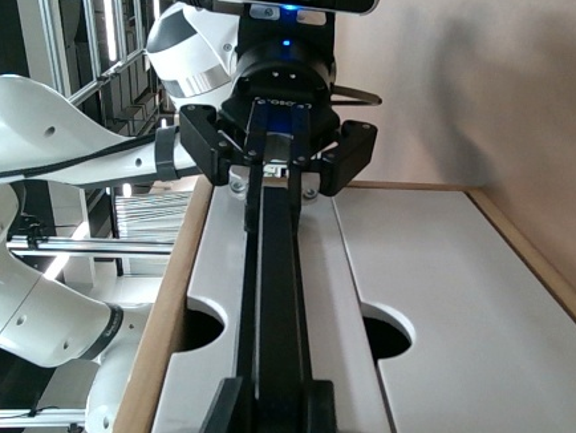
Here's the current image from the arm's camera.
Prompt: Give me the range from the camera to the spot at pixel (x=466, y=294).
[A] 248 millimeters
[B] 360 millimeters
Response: [A]

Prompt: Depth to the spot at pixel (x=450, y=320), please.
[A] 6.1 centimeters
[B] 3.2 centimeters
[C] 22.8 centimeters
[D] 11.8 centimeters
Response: [C]

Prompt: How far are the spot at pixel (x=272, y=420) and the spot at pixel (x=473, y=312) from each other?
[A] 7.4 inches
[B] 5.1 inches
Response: [B]

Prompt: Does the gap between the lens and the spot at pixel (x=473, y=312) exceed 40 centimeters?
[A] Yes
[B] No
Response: [B]

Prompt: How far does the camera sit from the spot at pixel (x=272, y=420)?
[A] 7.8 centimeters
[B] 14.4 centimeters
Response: [B]

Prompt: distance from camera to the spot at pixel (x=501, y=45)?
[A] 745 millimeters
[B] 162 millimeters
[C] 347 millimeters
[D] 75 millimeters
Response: [C]

